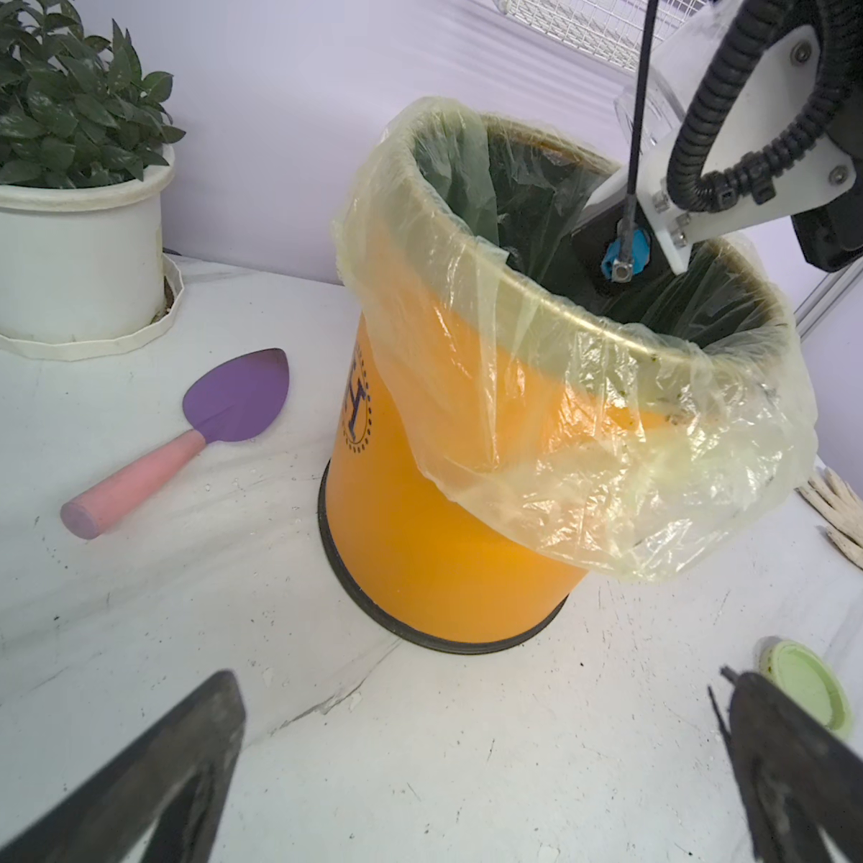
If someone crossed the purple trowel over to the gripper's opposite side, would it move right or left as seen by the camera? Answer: right
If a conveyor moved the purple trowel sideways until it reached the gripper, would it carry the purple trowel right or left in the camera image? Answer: right
